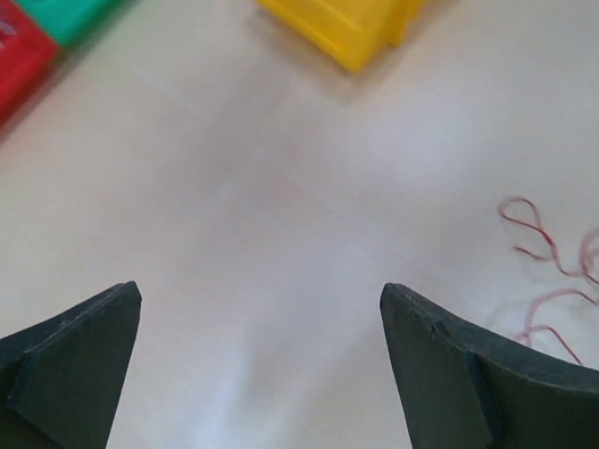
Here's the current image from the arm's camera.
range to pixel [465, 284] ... 30.5 centimeters
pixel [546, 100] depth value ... 34.6 centimeters
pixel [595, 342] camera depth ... 29.1 centimeters
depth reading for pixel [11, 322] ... 30.8 centimeters
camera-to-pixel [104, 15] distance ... 38.9 centimeters
